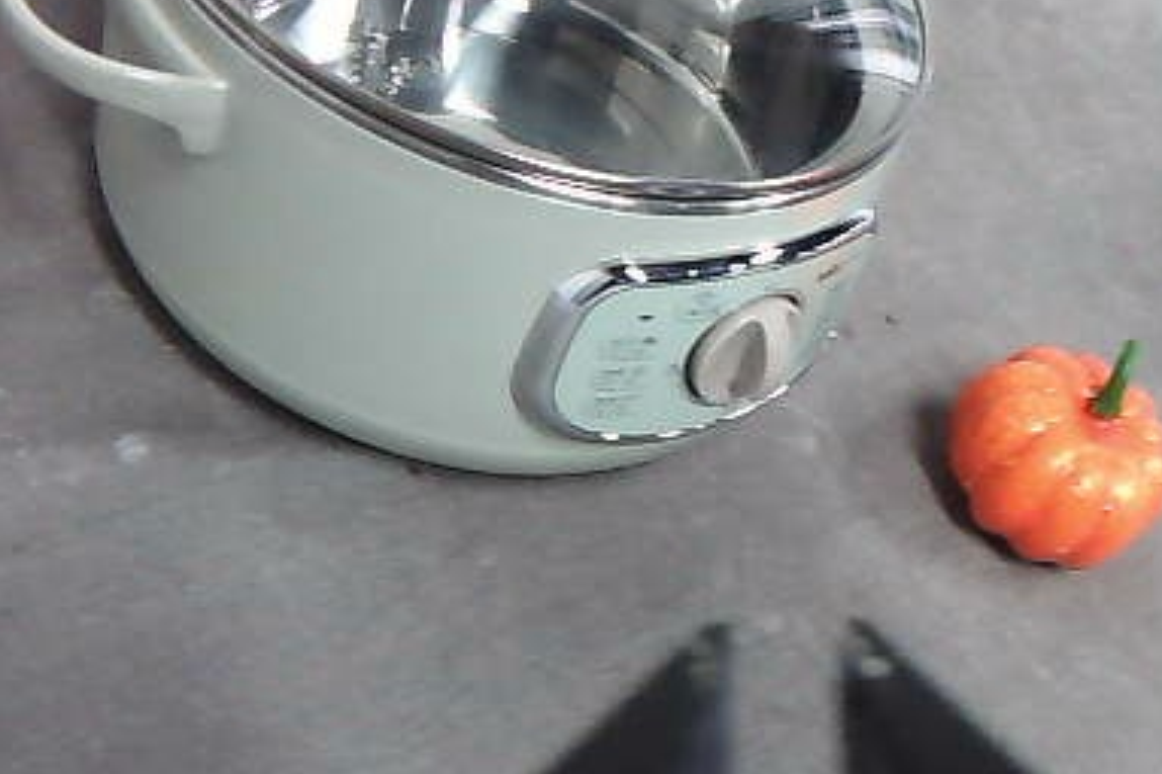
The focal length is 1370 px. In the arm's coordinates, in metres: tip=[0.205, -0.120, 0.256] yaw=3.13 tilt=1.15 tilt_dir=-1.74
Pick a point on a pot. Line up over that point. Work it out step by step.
Pot: pixel (405, 241)
Where the gripper would land: below the image
Error right in the image ≈ -0.054 m
Error up in the image ≈ 0.200 m
Image right, in the arm's axes = (cos(yaw), sin(yaw)) = (cos(3.13), sin(3.13)) = (-1.000, 0.012)
Image up, in the arm's axes = (-sin(yaw), cos(yaw)) = (-0.012, -1.000)
Move = error right × image right + error up × image up = -0.054 × (-1.000, 0.012) + 0.200 × (-0.012, -1.000) = (0.052, -0.201) m
New position = tip + move = (0.205, -0.120) + (0.052, -0.201) = (0.257, -0.321) m
Distance to move = √(0.052² + (-0.201)²) = 0.208 m
Already lined up (within 0.02 m)? 0.208 ≥ 0.02, so no
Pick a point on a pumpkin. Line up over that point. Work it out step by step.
Pumpkin: pixel (1066, 456)
Where the gripper would land: below the image
Error right in the image ≈ 0.175 m
Error up in the image ≈ 0.246 m
Image right, in the arm's axes = (cos(yaw), sin(yaw)) = (cos(3.13), sin(3.13)) = (-1.000, 0.012)
Image up, in the arm's axes = (-sin(yaw), cos(yaw)) = (-0.012, -1.000)
Move = error right × image right + error up × image up = 0.175 × (-1.000, 0.012) + 0.246 × (-0.012, -1.000) = (-0.178, -0.244) m
New position = tip + move = (0.205, -0.120) + (-0.178, -0.244) = (0.027, -0.364) m
Distance to move = √((-0.178)² + (-0.244)²) = 0.302 m
Already lined up (within 0.02 m)? 0.302 ≥ 0.02, so no
